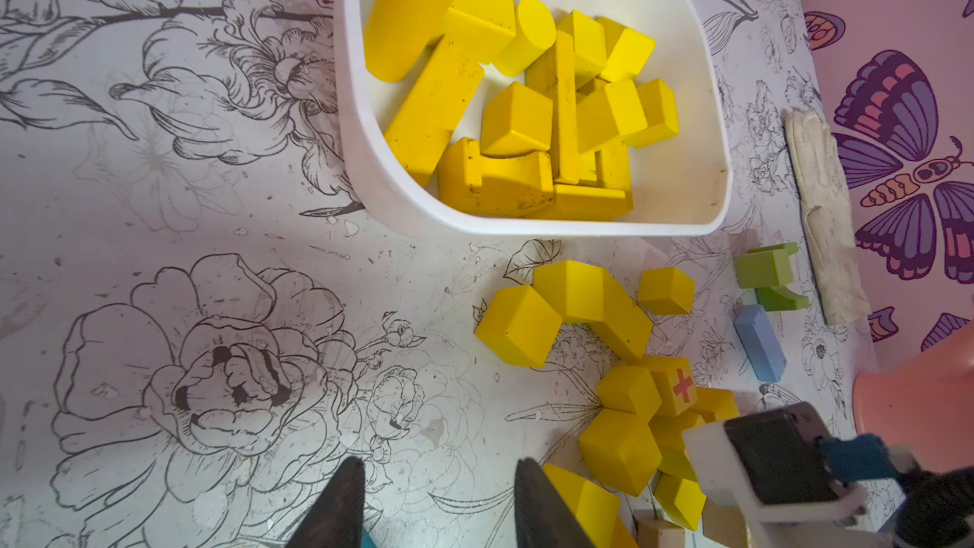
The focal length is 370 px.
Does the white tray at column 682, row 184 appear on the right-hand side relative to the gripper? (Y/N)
Y

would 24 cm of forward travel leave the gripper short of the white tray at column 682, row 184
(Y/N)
N

